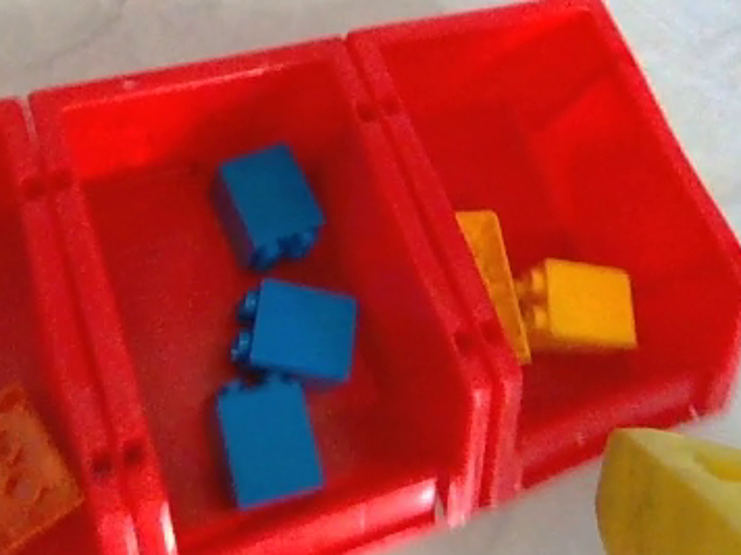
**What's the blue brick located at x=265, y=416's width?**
1.2 inches.

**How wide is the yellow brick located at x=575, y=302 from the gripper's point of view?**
1.8 inches.

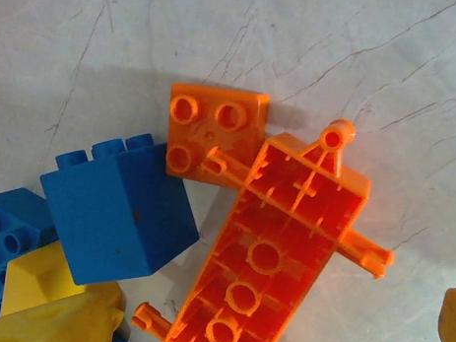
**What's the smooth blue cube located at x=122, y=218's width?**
1.7 inches.

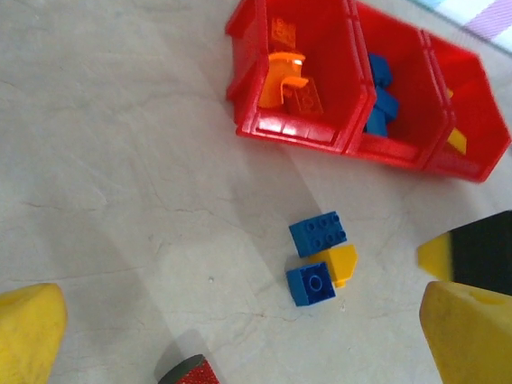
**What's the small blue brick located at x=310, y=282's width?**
1.5 inches.

